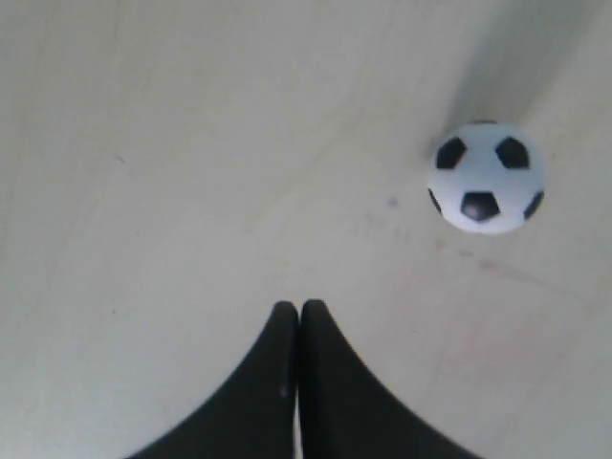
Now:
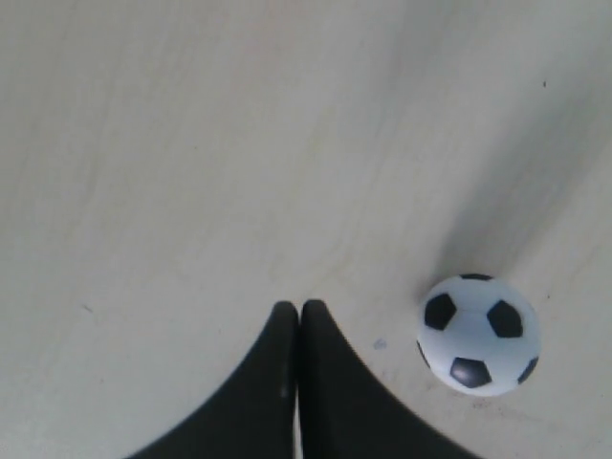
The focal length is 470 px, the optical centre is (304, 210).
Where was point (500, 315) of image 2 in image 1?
[508, 148]
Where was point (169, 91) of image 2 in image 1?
out of view
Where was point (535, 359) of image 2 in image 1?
[541, 193]
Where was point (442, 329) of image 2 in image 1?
[453, 168]
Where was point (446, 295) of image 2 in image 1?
[456, 138]
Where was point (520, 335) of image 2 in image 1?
[527, 165]
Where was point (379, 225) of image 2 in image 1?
[391, 79]
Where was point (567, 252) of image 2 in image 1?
[575, 108]
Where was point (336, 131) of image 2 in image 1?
out of view
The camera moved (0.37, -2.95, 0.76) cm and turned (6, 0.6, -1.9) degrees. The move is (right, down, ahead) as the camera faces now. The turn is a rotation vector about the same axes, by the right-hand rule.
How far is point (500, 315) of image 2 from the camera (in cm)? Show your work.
Same point in image 1: (508, 148)
Lens distortion: small
Without the rotation = (508, 148) rotated by (-6, -0.6, 1.9) degrees = (502, 204)
Parallax in y = 204 - 315 = -111 px
Pixels from centre = 204 - 210 = -6 px
Depth = (focal length * move down - pixels from centre * move ahead) / parallax = (470 * (-2.95) - (-6) * 0.76) / (-111) = (-1386.5 - (-4.56)) / (-111) = -1381.94 / (-111) = 12.4 cm
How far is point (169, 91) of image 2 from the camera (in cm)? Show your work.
Same point in image 1: out of view, so can't triangulate
Estimated depth ≈ 12.4 cm
